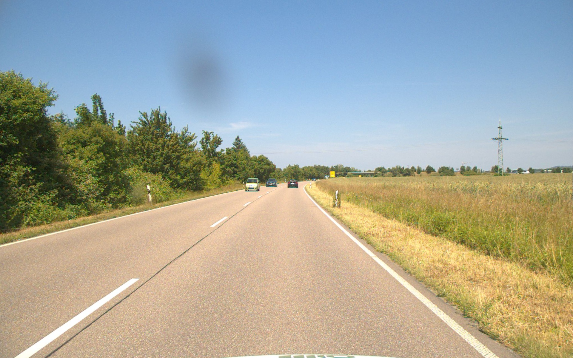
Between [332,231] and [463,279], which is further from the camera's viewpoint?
[332,231]

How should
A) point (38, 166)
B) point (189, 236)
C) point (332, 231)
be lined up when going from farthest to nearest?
point (38, 166) > point (332, 231) > point (189, 236)

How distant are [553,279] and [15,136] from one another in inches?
709

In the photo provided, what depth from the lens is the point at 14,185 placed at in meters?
17.5

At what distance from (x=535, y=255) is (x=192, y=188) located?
45.4 m

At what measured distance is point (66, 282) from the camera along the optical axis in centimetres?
702

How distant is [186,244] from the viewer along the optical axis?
11158mm

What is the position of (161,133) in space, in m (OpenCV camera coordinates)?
(-11.69, -3.63, 43.47)

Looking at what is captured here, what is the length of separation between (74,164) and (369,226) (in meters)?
14.7

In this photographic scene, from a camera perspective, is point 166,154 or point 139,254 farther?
point 166,154

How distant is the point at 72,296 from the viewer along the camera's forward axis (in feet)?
20.6

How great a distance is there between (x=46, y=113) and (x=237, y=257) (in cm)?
1322

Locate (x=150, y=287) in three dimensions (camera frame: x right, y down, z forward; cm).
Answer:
(-199, 151, 682)

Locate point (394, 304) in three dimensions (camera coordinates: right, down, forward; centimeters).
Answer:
(130, 153, 604)

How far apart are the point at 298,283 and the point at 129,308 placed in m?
2.52

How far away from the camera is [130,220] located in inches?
688

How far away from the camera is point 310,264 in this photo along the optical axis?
8.73 m

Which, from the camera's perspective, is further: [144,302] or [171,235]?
[171,235]

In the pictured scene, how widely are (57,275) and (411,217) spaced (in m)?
11.9

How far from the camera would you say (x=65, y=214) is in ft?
61.9

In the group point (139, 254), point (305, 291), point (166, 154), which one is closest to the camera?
point (305, 291)

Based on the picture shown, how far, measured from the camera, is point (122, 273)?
770 cm

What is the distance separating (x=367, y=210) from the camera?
24214 millimetres
